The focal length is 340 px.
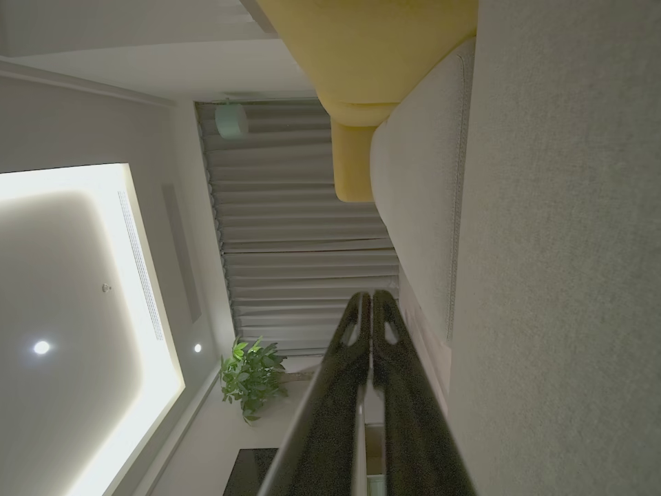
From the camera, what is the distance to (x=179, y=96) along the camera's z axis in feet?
10.873

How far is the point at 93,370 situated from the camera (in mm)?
2241

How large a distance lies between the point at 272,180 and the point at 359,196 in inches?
49.40

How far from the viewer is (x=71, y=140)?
8.043ft

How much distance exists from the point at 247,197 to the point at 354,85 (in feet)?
9.731

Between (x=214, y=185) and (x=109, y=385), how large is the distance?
221.4 centimetres

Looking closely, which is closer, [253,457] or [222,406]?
[253,457]

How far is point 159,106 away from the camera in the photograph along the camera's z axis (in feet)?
11.374

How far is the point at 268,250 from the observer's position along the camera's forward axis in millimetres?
4029

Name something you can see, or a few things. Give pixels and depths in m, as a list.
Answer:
- seat (636, 275): 0.127 m
- plant (250, 379): 3.453 m

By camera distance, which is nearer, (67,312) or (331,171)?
(67,312)

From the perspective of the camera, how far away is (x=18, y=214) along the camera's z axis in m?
1.866

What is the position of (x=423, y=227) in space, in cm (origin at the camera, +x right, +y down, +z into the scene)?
(18.7, -4.1, 67.8)

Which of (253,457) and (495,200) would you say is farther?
(253,457)

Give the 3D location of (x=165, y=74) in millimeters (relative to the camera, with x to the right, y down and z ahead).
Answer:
(-1034, -1091, 2341)

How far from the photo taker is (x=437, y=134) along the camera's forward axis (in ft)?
1.935

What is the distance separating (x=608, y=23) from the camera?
144 mm

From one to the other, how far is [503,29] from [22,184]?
2.379 metres
